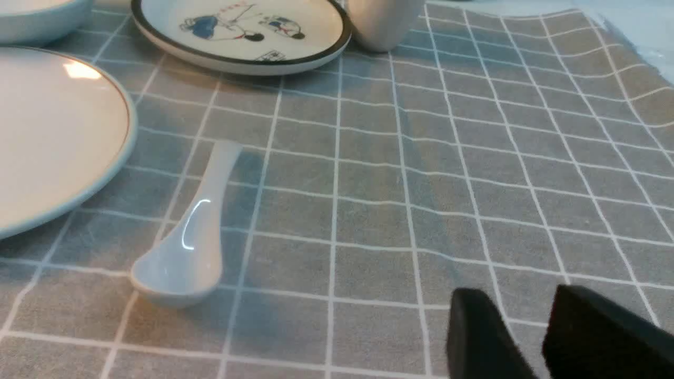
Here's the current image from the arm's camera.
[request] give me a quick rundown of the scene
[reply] A table is covered with a grey cloth with white grid lines. Pale dishes, including one with a dark rim and a cartoon-like drawing, sit toward the left and back, with a white spoon in front of them. The right side of the cloth is mostly clear, and dark gripper fingers poke in at the bottom edge.
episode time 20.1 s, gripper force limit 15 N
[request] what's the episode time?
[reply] 20.1 s
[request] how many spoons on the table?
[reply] One
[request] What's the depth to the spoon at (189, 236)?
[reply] 25.2 centimeters.
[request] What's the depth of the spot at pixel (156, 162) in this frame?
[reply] 30.2 centimeters.
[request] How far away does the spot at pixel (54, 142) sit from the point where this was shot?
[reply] 28.8 centimeters.
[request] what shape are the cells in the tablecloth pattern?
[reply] Squares, forming a grid
